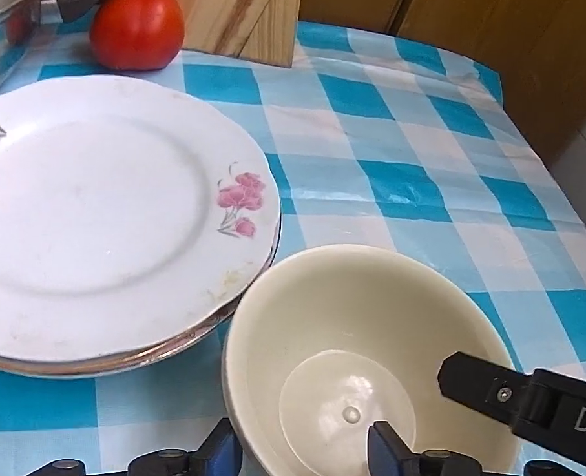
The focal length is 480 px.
what depth is the surface at column 2, row 472 at

About 146 mm from the camera.

Length of the straight line joining the surface at column 316, row 134 and the surface at column 2, row 472?

Around 281 mm, point to point.

Estimate how far from the lens the surface at column 31, row 139 is.

About 217 mm.

Please tell me whether the surface at column 316, row 134 or the surface at column 387, row 394 is farther from the camera.

The surface at column 316, row 134 is the farther one.

How far away does the surface at column 418, row 354 sit from the point where this was shot?

It's roughly 179 mm from the lens.

